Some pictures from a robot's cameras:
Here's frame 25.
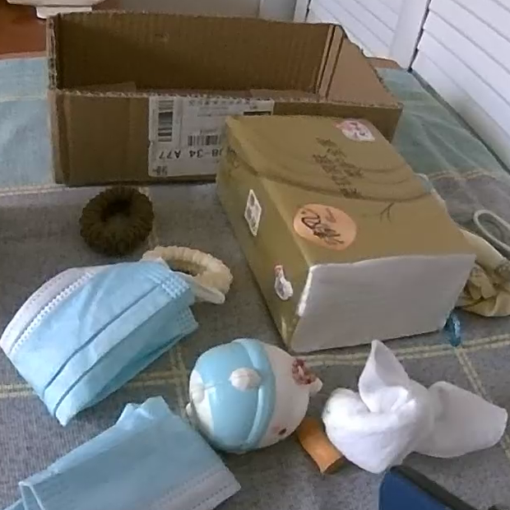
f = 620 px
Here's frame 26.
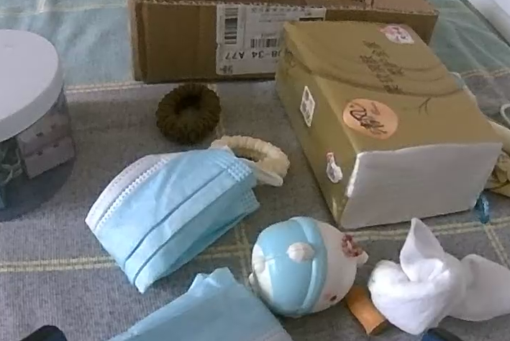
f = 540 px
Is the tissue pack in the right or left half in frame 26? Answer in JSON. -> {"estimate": "right"}
